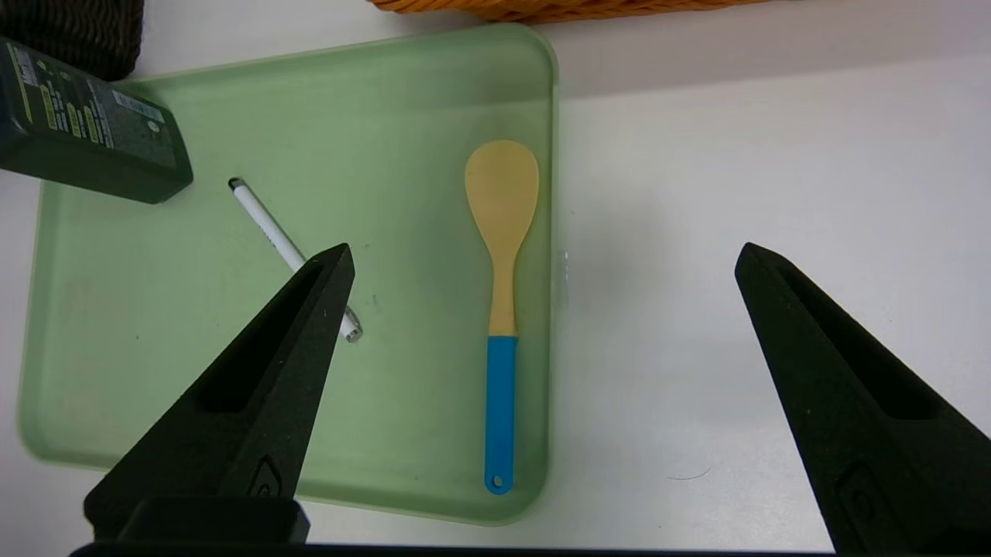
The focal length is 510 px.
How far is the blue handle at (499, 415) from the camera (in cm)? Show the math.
Physical size ≈ 7.7 cm
Edge pixels: (497, 494), (502, 337)
Size in the image = √((502 − 497)² + (494 − 337)²) = 157 px
Distance = focal length × physical size ÷ size in the image = 510 × 7.7 ÷ 157 = 25.0 cm
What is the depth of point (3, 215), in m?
0.397
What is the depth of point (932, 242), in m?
0.228
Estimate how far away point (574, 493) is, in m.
0.255
